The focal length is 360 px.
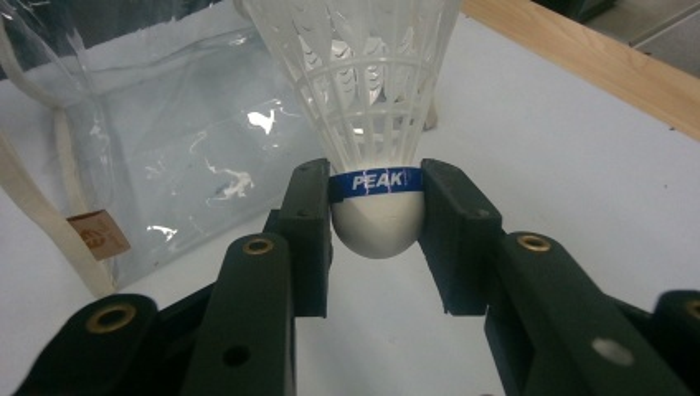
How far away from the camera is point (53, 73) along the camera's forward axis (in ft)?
1.02

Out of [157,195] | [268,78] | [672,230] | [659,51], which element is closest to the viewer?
[672,230]

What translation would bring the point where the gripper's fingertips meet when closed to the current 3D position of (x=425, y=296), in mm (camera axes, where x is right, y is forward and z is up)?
(33, 88, -48)

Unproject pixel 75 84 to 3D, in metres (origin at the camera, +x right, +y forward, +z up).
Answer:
(-0.248, 0.322, 0.102)

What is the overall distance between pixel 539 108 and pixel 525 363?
26.2 centimetres

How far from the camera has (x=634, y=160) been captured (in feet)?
0.79

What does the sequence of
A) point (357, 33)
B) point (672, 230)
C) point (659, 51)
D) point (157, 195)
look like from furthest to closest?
point (659, 51)
point (157, 195)
point (672, 230)
point (357, 33)

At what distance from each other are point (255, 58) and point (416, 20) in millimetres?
290

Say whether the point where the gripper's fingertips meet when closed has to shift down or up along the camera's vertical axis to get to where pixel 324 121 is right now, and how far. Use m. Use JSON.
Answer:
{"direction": "up", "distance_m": 0.027}

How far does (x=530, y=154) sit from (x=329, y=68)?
0.680 ft

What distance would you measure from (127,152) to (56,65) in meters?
0.12

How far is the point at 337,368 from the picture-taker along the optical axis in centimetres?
18.2

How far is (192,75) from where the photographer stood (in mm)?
340

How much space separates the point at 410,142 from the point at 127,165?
10.19 inches

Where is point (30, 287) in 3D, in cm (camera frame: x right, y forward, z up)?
(-19.6, 21.9, -5.5)

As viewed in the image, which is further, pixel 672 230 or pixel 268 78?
pixel 268 78

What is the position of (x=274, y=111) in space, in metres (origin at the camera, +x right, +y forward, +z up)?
(-0.061, 0.293, 0.070)

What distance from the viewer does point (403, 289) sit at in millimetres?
203

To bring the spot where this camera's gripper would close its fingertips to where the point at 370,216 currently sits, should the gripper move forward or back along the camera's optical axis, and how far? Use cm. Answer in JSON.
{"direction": "back", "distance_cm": 1.8}

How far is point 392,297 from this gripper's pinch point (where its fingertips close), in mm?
102

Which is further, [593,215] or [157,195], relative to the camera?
[157,195]

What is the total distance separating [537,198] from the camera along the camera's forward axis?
230 mm

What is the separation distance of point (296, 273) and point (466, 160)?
20.2 cm

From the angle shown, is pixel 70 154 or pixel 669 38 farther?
pixel 669 38

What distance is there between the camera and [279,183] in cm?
25.0

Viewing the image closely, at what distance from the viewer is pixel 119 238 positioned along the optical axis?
0.20m

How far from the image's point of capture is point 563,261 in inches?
2.64
